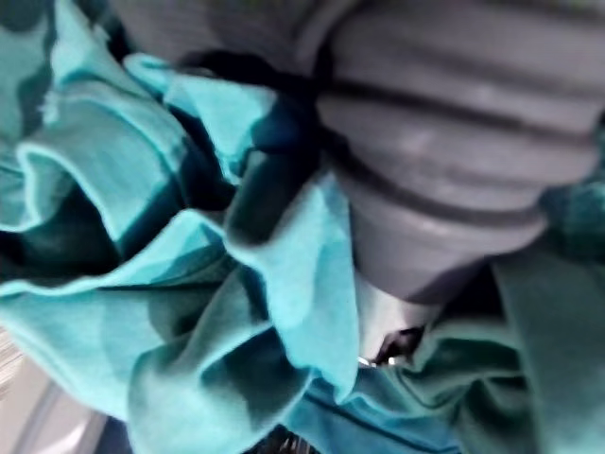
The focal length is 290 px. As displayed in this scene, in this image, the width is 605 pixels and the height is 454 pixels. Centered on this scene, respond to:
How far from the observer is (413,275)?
67 millimetres

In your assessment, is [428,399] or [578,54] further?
[428,399]

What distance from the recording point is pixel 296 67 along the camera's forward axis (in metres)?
0.063

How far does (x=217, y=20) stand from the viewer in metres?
0.065

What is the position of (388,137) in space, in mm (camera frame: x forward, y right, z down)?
(52, 14, -18)

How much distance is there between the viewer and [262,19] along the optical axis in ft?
0.201

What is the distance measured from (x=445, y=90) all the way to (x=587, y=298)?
0.223ft

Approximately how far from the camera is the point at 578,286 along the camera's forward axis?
2.79 inches

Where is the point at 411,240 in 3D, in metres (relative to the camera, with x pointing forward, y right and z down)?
(0.062, 0.022, 0.001)

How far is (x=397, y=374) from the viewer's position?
0.084 metres

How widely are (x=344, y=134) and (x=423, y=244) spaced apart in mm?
29

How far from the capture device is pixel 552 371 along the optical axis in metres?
0.062

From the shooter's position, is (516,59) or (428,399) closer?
(516,59)

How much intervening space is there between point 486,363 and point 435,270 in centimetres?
3.2

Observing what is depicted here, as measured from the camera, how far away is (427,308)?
0.236 feet

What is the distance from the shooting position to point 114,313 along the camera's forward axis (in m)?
0.073

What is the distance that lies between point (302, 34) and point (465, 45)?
3.0 centimetres

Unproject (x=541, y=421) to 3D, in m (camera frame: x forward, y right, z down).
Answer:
(0.060, 0.049, 0.039)

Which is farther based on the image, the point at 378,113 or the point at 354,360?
the point at 354,360

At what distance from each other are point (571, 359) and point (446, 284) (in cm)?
3.0
